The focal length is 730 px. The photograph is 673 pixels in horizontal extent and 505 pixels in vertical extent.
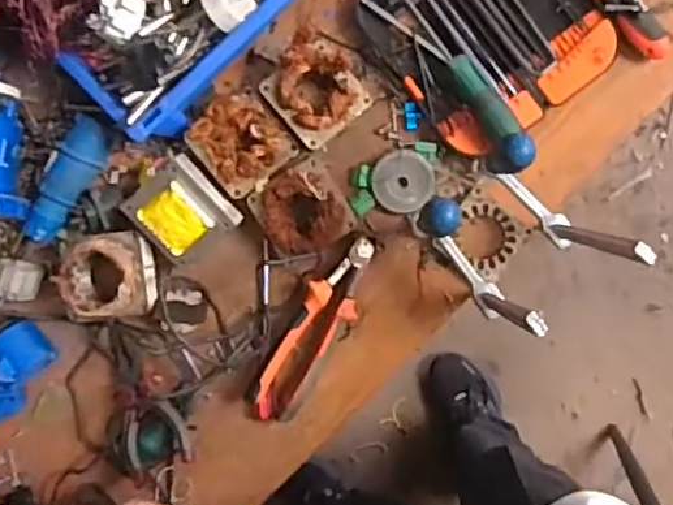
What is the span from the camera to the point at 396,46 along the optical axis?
72.6 cm

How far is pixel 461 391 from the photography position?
135.7cm

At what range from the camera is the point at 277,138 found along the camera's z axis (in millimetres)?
704

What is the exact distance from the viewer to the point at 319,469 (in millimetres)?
1460

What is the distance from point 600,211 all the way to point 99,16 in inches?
40.36

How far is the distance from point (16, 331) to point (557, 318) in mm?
962

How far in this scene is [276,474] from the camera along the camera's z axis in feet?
2.502

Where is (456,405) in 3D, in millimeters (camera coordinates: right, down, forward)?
(226, 271, 1358)

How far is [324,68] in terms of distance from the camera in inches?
26.96

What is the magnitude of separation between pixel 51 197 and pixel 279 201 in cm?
22.0

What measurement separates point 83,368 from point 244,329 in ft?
0.547

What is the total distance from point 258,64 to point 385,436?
90.3 centimetres

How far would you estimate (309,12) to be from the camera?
0.739 metres

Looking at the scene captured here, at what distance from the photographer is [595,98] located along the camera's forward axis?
27.64 inches

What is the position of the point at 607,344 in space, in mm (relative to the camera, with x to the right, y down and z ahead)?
(521, 171, 1375)

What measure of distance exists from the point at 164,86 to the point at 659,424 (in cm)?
112.8

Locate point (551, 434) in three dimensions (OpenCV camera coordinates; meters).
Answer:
(0.413, 0.336, 1.395)

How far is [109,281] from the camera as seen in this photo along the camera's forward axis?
769mm
